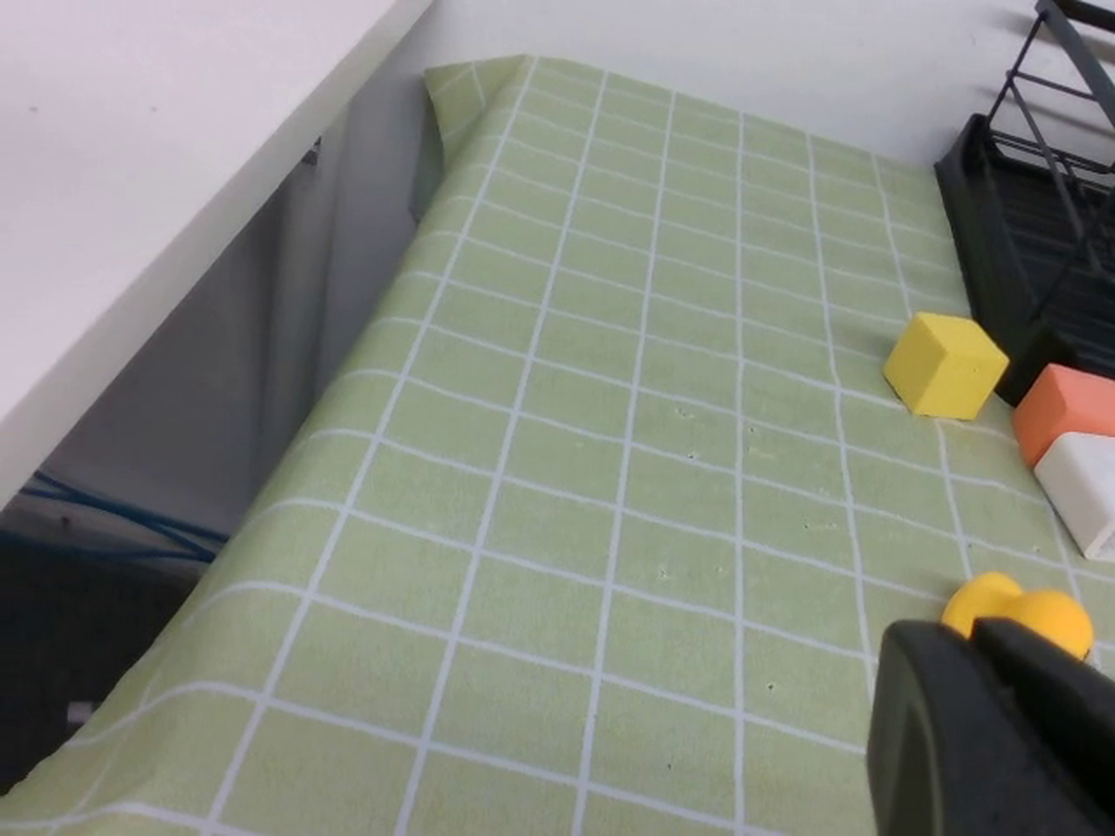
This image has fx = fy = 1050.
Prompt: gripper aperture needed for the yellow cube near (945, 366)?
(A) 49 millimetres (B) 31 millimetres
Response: (A) 49 millimetres

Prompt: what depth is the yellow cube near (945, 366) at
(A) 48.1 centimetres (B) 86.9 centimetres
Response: (A) 48.1 centimetres

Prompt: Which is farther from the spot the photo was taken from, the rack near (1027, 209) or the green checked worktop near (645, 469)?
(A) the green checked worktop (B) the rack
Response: (B) the rack

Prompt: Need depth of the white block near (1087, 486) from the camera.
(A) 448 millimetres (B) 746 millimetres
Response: (A) 448 millimetres

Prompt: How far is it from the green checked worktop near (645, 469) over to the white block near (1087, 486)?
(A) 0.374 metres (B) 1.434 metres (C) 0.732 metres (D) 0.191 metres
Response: (D) 0.191 metres

